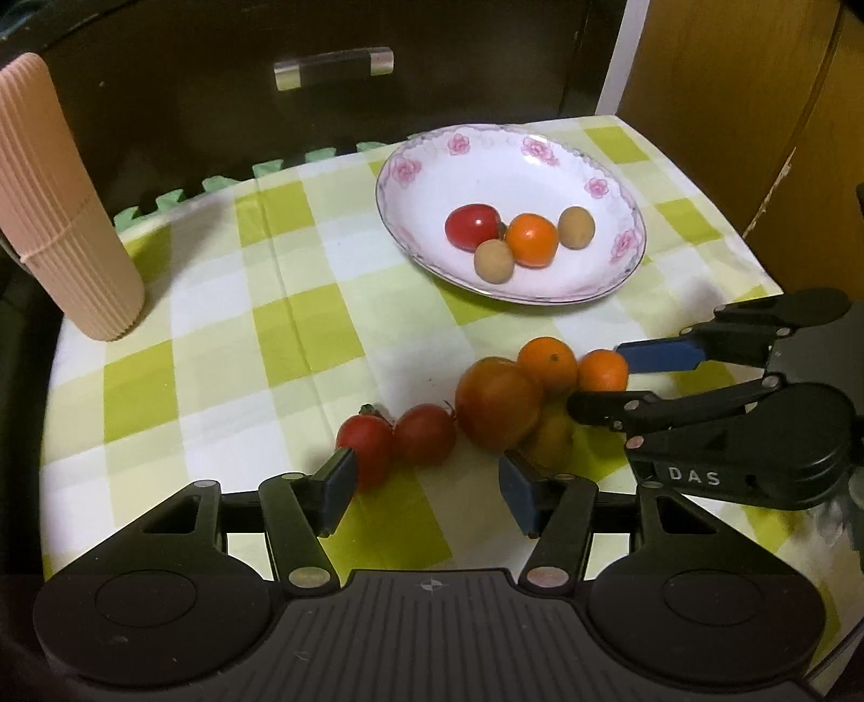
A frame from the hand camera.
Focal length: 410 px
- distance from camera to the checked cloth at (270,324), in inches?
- approximately 8.8 inches
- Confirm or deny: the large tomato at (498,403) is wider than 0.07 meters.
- nope
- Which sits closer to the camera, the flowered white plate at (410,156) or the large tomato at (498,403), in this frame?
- the large tomato
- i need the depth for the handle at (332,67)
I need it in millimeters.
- approximately 232 millimeters
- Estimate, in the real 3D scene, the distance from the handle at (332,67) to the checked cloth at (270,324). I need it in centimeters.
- approximately 19.6 centimeters
